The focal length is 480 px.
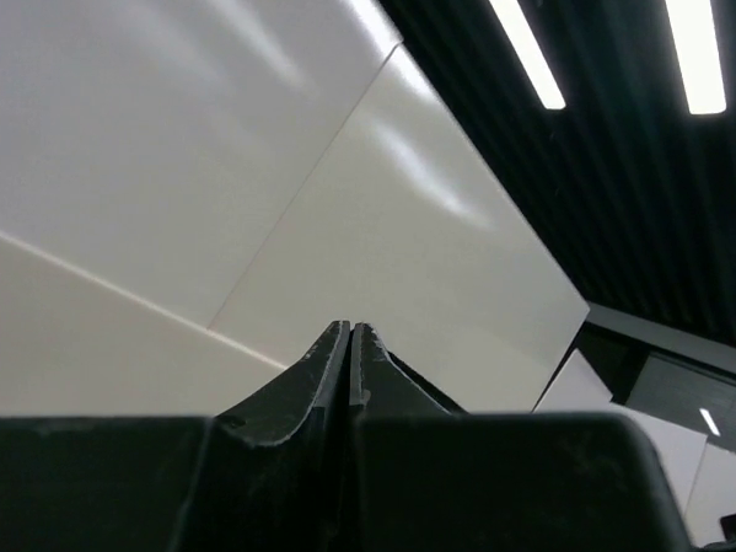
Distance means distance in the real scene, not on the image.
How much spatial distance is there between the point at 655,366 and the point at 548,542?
4127mm

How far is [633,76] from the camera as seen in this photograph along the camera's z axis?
6.612ft

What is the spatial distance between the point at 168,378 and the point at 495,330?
0.886 metres

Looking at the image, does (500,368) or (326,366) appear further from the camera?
(500,368)

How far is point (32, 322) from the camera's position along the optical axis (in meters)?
0.647

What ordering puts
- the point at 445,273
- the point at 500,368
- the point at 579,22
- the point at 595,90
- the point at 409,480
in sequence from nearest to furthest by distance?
the point at 409,480 → the point at 445,273 → the point at 500,368 → the point at 579,22 → the point at 595,90

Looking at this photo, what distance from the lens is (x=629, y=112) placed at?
2.173 metres

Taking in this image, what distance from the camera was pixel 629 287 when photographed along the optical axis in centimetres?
346.2

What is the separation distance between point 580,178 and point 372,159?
7.098 feet

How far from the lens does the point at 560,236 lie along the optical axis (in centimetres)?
335.1

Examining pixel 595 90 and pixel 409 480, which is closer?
pixel 409 480

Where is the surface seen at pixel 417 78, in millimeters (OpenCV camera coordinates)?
(97, -392, 949)

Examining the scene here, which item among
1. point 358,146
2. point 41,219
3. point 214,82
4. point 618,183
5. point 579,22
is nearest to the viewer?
point 41,219

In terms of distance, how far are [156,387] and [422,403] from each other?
799mm

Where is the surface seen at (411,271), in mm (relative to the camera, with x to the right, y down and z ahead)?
(97, -11, 1083)

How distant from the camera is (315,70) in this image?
0.813 metres

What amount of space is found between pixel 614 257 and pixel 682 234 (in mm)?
565

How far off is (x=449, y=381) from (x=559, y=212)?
221.6 centimetres

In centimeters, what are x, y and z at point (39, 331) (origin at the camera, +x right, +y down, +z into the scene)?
(-45.5, 7.7, 65.4)

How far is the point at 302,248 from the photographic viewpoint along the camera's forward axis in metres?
0.895

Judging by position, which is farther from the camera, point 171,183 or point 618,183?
point 618,183

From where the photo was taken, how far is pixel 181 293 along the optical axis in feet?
2.547

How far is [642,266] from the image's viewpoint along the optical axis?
3.134m
